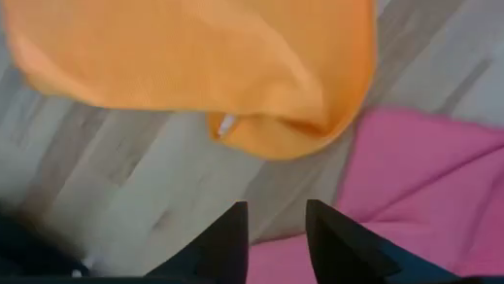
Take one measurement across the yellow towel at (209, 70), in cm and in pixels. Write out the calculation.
Actual size ≈ 28.5 cm
Edges: (22, 70), (372, 70)
Size in the image = 372 - 22 = 350 px
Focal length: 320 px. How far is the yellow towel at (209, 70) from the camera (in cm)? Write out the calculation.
Depth = focal length × actual size / size in the image = 320 × 28.5 / 350 = 26.1 cm
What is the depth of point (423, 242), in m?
0.289
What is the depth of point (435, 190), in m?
0.279
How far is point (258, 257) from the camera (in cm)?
29.6
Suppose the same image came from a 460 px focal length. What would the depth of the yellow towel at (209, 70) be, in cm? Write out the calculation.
Depth = focal length × actual size / size in the image = 460 × 28.5 / 350 = 37.5 cm
